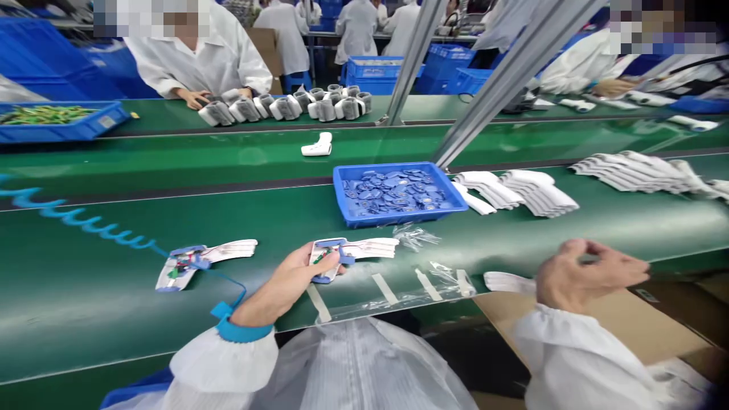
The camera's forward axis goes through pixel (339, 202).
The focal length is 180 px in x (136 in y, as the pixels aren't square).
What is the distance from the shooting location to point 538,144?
1.530 metres

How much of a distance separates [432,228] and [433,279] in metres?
0.132

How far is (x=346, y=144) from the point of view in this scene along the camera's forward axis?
0.825 metres

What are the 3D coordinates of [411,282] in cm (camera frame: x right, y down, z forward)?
(12.7, 18.8, 31.4)

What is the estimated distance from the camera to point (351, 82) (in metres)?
1.574

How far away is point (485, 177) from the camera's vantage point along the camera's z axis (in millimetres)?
454

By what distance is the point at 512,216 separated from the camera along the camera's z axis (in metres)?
0.422

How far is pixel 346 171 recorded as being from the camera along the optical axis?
0.424 m

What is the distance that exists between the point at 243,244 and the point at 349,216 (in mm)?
212

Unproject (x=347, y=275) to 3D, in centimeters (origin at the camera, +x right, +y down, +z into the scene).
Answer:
(1.4, 17.8, 32.7)

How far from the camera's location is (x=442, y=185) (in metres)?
0.394

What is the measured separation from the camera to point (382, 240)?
29.3 centimetres

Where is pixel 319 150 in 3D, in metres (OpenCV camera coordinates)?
(-0.062, -0.204, 0.524)

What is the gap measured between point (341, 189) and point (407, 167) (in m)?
0.189

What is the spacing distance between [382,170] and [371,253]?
25.7 centimetres

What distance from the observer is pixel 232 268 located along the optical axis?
0.319 metres
